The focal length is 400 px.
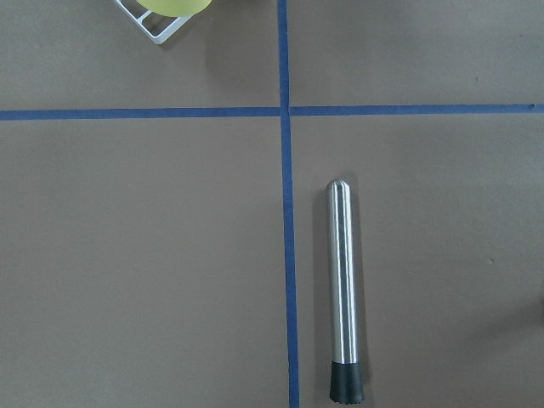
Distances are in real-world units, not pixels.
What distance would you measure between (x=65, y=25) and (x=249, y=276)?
1.051 feet

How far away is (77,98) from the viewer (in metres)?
0.40

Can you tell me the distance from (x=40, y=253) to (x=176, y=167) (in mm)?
156

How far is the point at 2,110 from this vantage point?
1.298 feet

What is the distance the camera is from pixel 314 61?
413 mm

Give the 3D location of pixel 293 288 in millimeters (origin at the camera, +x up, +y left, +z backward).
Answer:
(-81, -21, -392)

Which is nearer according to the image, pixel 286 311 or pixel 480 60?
pixel 286 311

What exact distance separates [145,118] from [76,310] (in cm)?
20.1

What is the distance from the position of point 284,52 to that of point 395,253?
0.24 metres

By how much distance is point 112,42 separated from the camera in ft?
1.33

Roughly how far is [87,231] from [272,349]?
0.21 m

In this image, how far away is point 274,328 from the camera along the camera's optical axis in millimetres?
388

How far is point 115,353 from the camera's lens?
0.38 metres

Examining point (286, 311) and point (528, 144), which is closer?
point (286, 311)

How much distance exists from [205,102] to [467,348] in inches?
14.25

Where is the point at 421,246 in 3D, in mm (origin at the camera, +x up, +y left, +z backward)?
(-40, -151, -401)

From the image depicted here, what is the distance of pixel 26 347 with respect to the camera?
0.38m

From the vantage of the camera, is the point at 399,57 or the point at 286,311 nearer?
the point at 286,311

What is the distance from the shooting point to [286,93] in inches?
16.11

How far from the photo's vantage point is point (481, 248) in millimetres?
404

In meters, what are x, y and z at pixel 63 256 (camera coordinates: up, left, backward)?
(-0.049, 0.204, -0.386)
